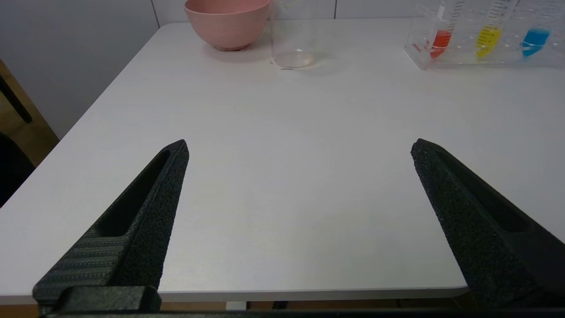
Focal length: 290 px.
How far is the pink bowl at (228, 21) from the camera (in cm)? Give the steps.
Actual size ≈ 12.4 cm
Edge pixels: (192, 25), (265, 25)
Size in pixels = 265 − 192 = 73 px
Depth = focal length × actual size / size in pixels = 290 × 12.4 / 73 = 49.3 cm
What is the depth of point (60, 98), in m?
0.796
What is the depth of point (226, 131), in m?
0.350
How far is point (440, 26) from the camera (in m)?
0.419
